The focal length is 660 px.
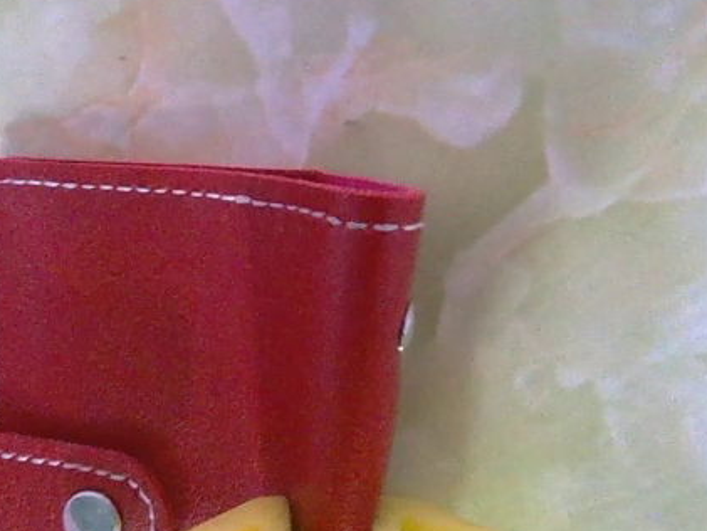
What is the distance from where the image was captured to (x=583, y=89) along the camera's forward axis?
0.083m

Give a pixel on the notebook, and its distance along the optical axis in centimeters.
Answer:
(195, 355), 9.3 centimeters

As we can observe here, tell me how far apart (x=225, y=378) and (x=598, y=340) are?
51 millimetres

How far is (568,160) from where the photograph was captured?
0.085 m

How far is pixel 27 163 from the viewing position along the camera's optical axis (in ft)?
0.315

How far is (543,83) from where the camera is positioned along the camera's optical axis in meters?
0.084

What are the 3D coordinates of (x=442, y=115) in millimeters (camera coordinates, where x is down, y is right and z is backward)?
(-20, 12, -88)

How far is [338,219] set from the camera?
0.255 ft

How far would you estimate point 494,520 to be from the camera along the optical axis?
95 mm

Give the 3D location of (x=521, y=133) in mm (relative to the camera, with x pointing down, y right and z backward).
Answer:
(-17, 22, -86)

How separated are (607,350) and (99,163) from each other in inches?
2.96

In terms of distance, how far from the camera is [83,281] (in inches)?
3.80

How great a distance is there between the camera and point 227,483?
0.310ft

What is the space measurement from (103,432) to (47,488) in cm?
1.2

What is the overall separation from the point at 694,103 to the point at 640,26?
0.037 feet
